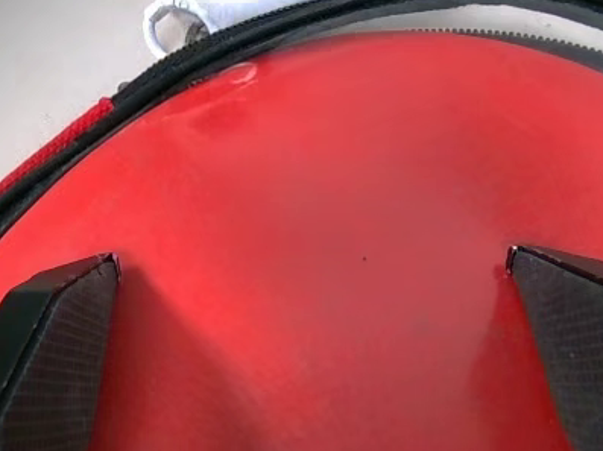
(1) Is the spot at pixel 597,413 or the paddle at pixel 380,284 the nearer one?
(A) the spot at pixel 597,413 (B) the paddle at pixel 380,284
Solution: A
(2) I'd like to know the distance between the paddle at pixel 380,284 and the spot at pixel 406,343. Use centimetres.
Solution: 1.1 centimetres
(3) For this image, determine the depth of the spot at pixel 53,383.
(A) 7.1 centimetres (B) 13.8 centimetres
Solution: A
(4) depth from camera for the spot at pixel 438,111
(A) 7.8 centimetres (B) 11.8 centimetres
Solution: B
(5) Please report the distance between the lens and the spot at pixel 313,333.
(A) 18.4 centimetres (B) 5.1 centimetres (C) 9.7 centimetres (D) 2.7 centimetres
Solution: C
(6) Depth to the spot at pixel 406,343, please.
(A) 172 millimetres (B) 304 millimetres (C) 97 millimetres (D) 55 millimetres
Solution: C
